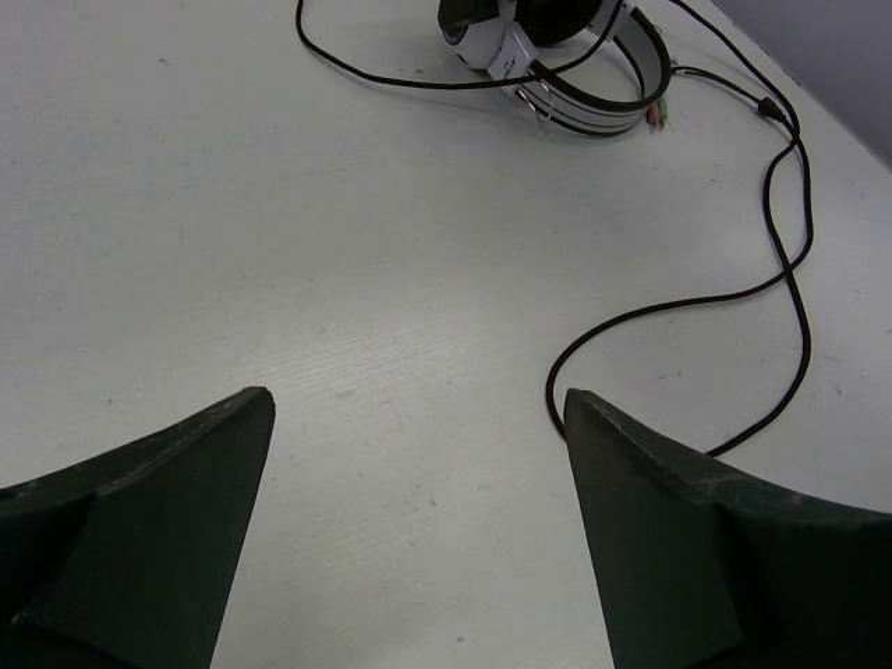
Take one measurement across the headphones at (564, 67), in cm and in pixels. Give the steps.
Physical size ~ 17.5 cm
Endpoints: (470, 67), (671, 67)
Size in pixels = 671 - 470 = 201 px
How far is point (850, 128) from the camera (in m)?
0.573
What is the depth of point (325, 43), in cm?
47.4
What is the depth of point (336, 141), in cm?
41.6
